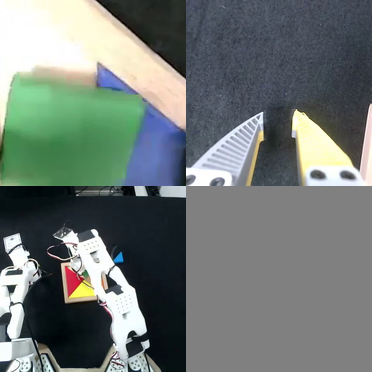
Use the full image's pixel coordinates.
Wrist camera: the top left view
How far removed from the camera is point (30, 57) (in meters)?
0.13

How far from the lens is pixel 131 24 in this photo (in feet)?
0.42

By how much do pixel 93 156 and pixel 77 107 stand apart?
17 mm

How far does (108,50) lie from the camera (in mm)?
127

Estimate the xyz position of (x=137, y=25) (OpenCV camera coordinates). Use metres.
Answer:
(0.013, -0.020, 0.128)

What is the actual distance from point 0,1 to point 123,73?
0.04 metres

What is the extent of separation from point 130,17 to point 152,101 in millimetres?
27

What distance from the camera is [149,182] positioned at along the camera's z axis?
149 mm

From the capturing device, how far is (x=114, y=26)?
0.406 feet

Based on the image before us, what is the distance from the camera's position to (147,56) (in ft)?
0.42

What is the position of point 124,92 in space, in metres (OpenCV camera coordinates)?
(0.009, 0.000, 0.131)

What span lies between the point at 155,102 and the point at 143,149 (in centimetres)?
1.7

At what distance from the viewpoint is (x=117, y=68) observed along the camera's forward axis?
0.425 ft

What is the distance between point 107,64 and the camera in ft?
0.42

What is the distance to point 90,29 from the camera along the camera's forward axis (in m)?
0.12

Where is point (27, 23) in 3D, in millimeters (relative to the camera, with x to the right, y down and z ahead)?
(-19, -20, 121)

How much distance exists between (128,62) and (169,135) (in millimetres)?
28
